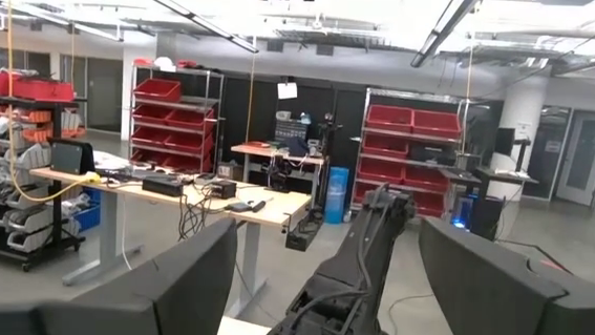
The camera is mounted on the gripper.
Operator: Estimate how far pixel 39,222 lies from pixel 200,139 in the physical scene. (Unit: m) Answer in a sentence.
Robot: My estimate is 2.72 m.
Operator: Estimate how far pixel 281,71 lies from pixel 42,278 in the physical scene. (Unit: m) Answer in a sentence.
Robot: My estimate is 4.06 m.
Operator: Estimate how far pixel 565,190 lies from pixel 170,37 in the physical scene. (Unit: m) Answer in a sentence.
Robot: My estimate is 6.70 m.
Operator: Can you tell how far pixel 200,139 is from the camera (m)? Tell me briefly.
Robot: Somewhere near 5.14 m.
Operator: Pixel 39,222 or pixel 565,190: which one is nearer the camera? Answer in a sentence.
Robot: Pretty sure it's pixel 39,222.
Operator: What's the camera depth reading for pixel 170,37 (m)? Answer in a sentence.
Robot: I'd estimate 5.51 m.
Operator: Where along the depth axis is pixel 483,165, counting from the camera (m)? Tell me briefly.
Robot: Estimated at 4.07 m.
